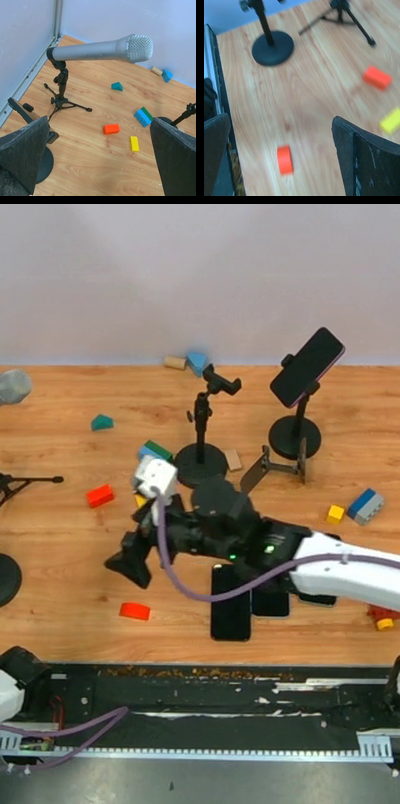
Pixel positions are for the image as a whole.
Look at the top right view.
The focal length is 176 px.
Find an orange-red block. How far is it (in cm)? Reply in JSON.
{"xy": [377, 77], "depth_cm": 35.6}
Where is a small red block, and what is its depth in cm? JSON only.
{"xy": [284, 159], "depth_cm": 32.9}
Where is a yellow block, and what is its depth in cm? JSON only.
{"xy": [393, 119], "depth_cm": 32.7}
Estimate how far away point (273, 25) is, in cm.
50.5
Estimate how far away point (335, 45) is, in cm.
43.8
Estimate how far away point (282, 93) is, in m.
0.405
